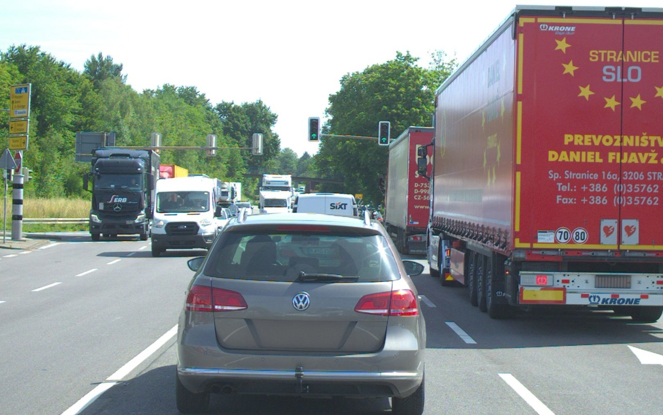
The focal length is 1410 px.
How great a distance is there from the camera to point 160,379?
12275mm

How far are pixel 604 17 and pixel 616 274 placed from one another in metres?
4.88

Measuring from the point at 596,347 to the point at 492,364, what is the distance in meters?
2.40

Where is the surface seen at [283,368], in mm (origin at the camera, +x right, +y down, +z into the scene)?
(-308, 1015, 8949)

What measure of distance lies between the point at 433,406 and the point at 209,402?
1543mm

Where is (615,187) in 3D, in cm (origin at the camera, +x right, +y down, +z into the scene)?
(337, -23, 1672)

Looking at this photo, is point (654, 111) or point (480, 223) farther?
point (480, 223)

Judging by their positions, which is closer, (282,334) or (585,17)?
(282,334)

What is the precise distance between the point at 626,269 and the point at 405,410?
36.6 feet

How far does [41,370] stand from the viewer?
13008 mm

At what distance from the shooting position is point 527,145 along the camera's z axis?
16633 millimetres

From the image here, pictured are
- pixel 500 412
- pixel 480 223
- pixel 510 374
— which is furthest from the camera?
pixel 480 223

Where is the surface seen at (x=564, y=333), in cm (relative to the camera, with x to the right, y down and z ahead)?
(288, 155, 1742)

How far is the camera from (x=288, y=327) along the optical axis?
910cm

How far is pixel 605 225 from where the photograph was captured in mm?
16708

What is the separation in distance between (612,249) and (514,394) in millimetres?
5364

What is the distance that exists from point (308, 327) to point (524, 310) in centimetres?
1070

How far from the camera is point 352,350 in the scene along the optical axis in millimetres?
9055

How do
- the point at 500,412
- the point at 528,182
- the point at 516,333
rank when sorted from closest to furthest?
the point at 500,412, the point at 528,182, the point at 516,333

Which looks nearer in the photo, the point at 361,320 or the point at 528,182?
the point at 361,320

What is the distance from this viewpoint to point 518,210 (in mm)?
17076

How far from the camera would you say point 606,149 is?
54.8ft

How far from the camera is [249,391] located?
29.6ft
